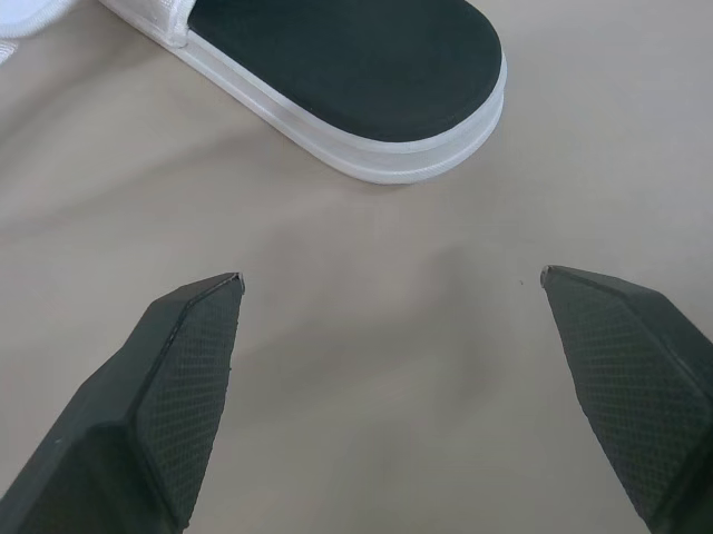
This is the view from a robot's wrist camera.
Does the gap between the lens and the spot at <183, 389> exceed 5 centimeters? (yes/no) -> yes
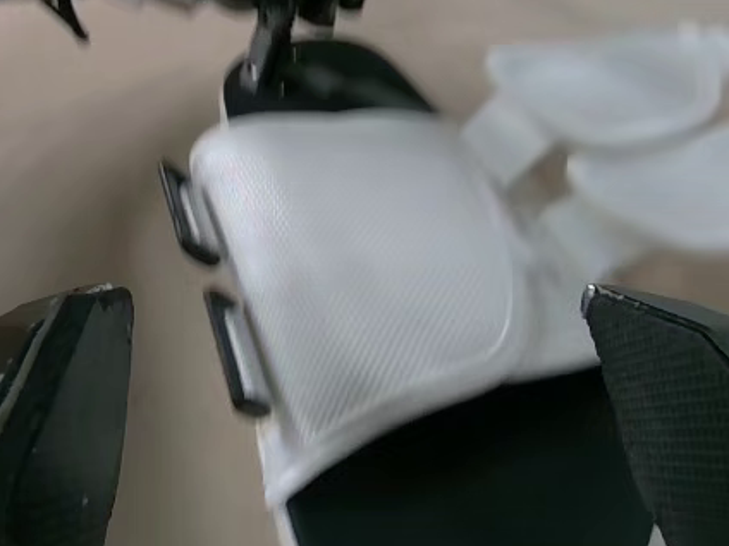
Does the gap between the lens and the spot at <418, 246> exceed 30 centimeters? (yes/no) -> no
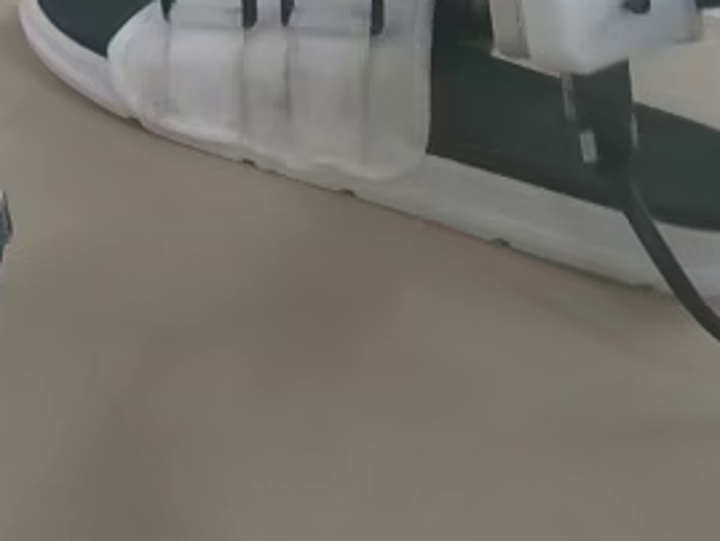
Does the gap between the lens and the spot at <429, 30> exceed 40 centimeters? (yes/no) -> no
